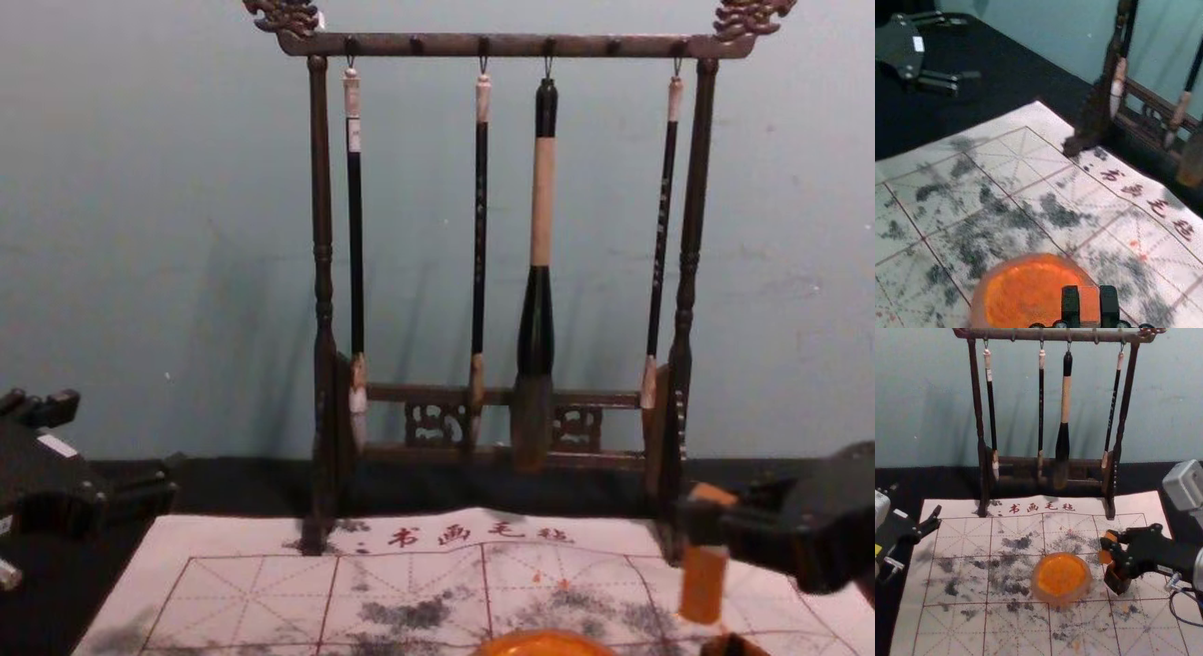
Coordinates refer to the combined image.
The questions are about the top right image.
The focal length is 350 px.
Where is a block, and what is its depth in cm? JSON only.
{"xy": [1090, 304], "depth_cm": 15.6}
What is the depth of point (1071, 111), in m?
0.523
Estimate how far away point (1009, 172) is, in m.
0.415
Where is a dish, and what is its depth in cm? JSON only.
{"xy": [1023, 293], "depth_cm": 29.2}
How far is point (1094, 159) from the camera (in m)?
0.446
